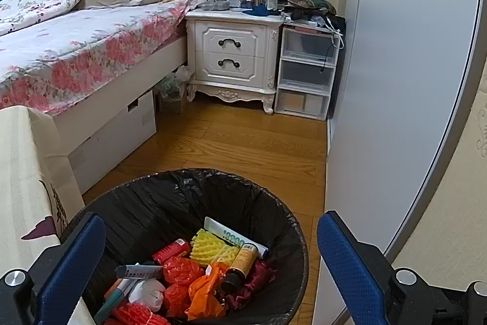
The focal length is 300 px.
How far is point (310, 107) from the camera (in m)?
1.663
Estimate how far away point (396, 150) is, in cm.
42.0
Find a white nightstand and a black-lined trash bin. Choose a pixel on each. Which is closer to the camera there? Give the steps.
White nightstand: pixel (231, 47), depth ≈ 158.9 cm
Black-lined trash bin: pixel (147, 212), depth ≈ 37.0 cm
Compare the depths: 37.0 < 158.9
Closer to the camera: black-lined trash bin
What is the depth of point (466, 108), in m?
0.214
